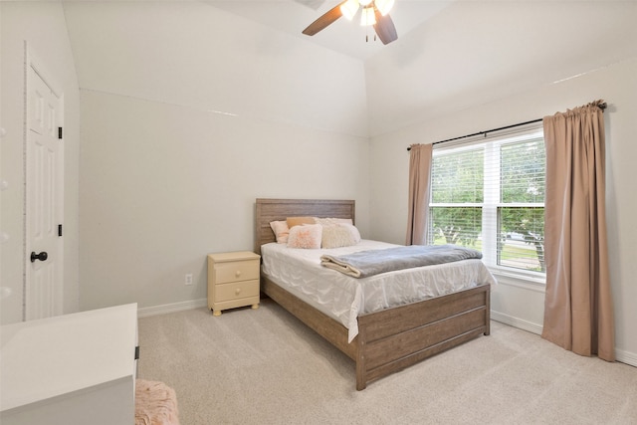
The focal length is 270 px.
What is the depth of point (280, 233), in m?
3.58
